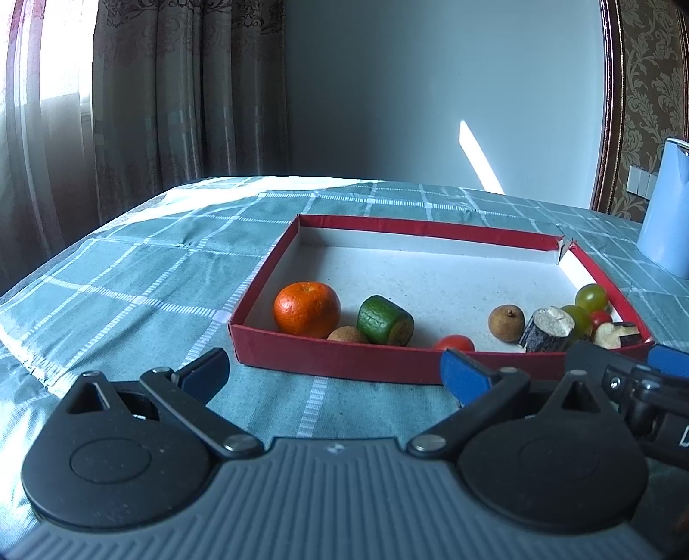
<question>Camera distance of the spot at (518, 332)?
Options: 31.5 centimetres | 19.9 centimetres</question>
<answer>19.9 centimetres</answer>
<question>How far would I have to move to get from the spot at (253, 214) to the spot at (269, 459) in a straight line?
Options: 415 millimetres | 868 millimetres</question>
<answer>415 millimetres</answer>
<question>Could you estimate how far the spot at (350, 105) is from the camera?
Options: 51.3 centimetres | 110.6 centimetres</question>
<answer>110.6 centimetres</answer>
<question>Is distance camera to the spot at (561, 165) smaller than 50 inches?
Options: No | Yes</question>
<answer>Yes</answer>
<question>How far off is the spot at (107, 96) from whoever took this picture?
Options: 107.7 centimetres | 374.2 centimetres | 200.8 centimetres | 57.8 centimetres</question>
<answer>57.8 centimetres</answer>
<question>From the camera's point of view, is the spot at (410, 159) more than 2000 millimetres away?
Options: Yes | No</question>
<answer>No</answer>
